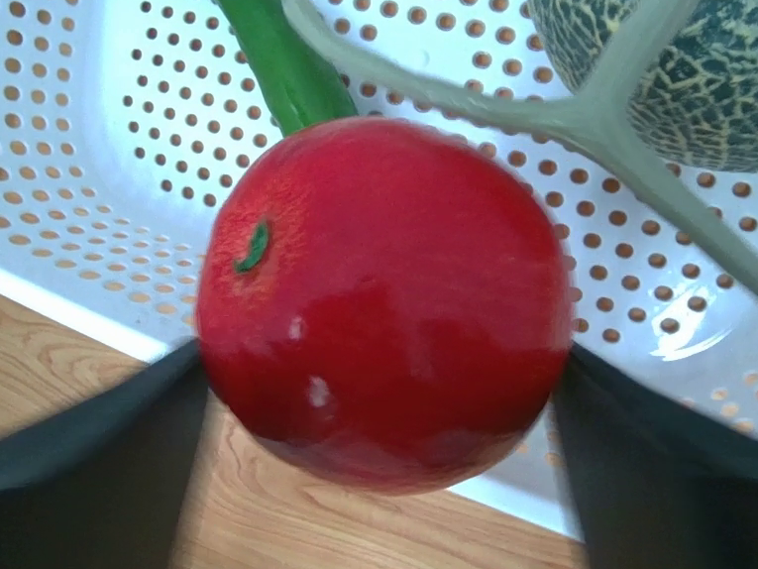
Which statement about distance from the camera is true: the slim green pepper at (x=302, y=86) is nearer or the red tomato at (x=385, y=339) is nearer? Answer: The red tomato is nearer.
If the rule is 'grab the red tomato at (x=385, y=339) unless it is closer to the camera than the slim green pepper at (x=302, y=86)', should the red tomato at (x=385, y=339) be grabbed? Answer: No.
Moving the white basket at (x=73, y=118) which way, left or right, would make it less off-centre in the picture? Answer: Right.
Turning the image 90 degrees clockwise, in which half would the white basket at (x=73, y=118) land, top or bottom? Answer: Top.
